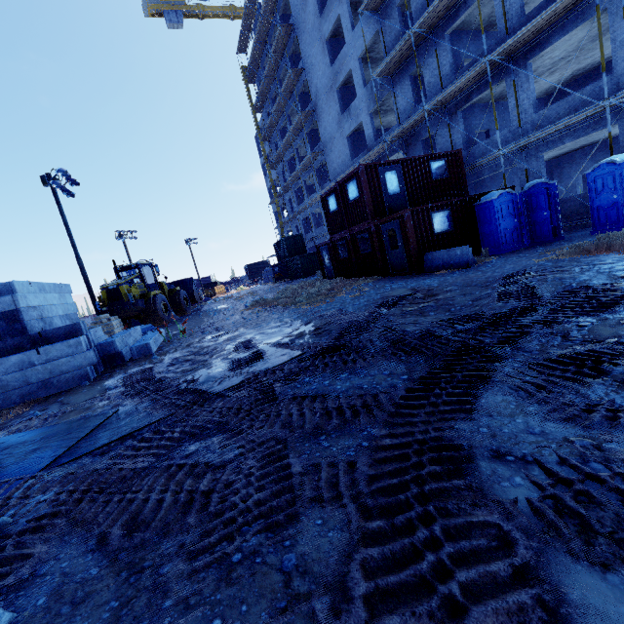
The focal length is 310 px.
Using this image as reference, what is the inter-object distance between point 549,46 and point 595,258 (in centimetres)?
1209

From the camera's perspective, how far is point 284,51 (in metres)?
34.0

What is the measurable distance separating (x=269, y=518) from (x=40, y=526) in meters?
2.00

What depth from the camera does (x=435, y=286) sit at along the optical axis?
8.99 m

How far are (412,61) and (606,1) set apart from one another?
1035 centimetres

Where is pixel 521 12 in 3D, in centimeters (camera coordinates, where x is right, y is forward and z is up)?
(917, 1368, 1315)

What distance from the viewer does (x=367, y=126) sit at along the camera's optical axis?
25.3m

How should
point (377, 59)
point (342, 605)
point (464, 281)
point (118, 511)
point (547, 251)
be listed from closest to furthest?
1. point (342, 605)
2. point (118, 511)
3. point (464, 281)
4. point (547, 251)
5. point (377, 59)

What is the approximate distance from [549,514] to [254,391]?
140 inches

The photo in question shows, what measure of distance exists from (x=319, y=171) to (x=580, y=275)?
34.5m

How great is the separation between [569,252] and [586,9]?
1095 cm

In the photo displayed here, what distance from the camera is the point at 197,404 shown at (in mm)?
4441

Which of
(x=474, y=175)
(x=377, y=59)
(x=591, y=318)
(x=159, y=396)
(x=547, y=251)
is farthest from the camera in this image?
(x=377, y=59)

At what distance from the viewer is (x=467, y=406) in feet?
8.82

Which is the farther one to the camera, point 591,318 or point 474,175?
point 474,175

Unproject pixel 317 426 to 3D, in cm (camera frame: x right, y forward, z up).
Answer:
(5, 318, -117)

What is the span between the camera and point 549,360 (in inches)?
129

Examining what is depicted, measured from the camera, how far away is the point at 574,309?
4508 mm

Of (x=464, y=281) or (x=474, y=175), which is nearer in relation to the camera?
(x=464, y=281)

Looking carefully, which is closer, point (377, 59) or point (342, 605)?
point (342, 605)

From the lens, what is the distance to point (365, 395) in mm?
3625

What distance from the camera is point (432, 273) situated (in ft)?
38.7

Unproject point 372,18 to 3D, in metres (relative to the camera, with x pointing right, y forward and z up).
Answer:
(4.19, 21.47, 20.23)
